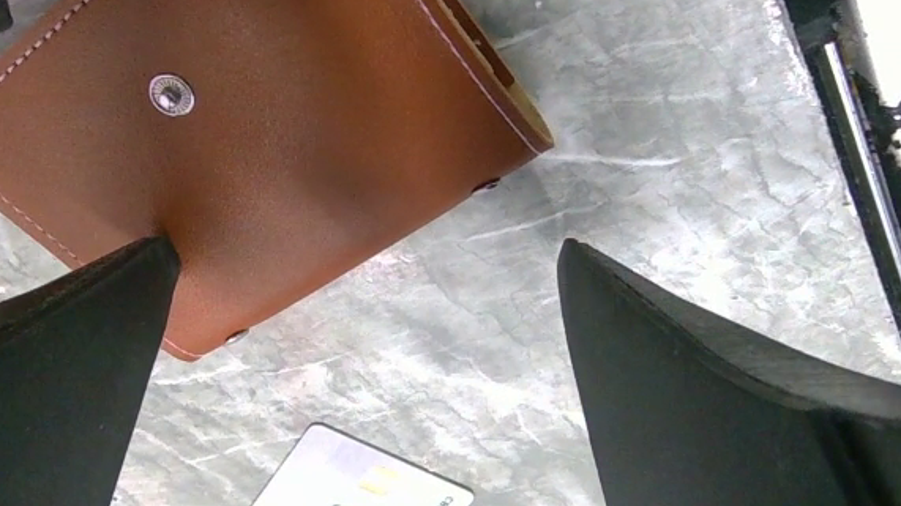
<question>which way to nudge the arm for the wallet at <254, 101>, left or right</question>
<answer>Left.</answer>
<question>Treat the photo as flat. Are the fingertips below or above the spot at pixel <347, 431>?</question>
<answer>Above.</answer>
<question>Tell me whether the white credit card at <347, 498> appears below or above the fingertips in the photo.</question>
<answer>Below.</answer>
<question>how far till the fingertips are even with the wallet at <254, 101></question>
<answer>1.0 centimeters.</answer>
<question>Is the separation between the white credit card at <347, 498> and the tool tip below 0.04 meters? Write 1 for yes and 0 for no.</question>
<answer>0</answer>
